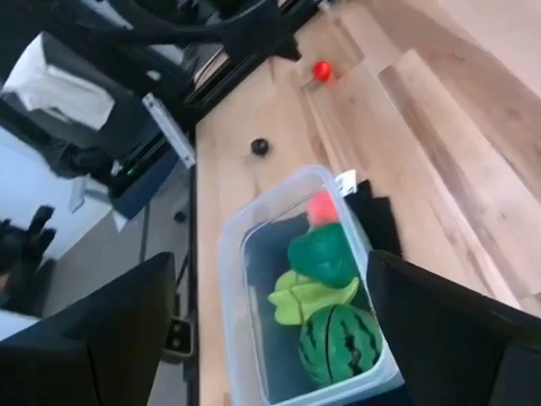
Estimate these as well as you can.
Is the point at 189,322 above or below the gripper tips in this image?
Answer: below
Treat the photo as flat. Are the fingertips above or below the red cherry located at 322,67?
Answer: below
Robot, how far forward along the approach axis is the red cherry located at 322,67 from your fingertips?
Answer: about 40 centimetres
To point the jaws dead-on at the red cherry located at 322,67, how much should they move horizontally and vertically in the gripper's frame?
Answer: 9 centimetres to the right / 6 centimetres up
